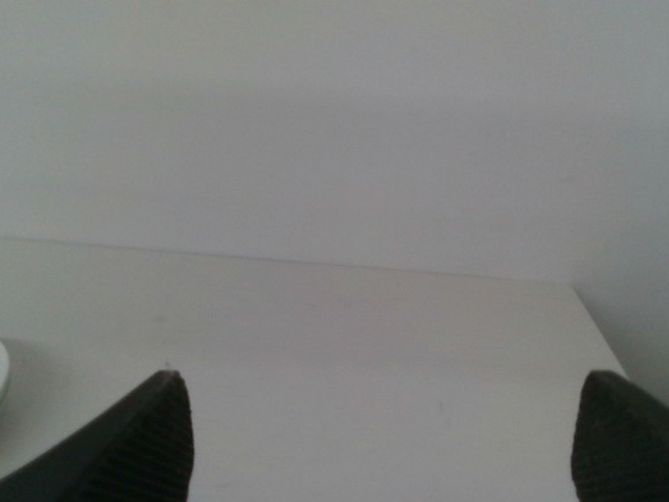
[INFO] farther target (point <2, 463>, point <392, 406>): Point <392, 406>.
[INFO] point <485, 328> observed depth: 55.4 cm.
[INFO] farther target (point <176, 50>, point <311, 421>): Point <176, 50>.
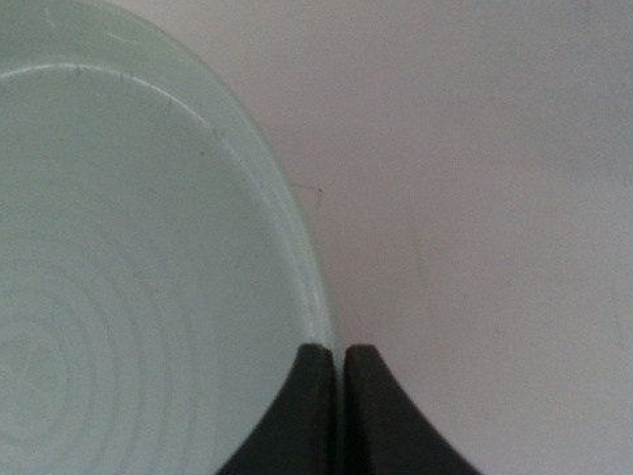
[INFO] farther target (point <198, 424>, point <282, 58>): Point <282, 58>.
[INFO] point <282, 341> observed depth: 13.2 cm.
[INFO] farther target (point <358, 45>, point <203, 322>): Point <358, 45>.
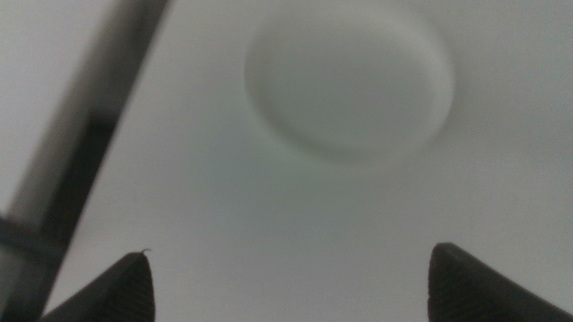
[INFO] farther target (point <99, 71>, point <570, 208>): Point <99, 71>.
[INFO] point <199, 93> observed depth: 39.8 cm.
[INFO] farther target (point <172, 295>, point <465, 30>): Point <465, 30>.
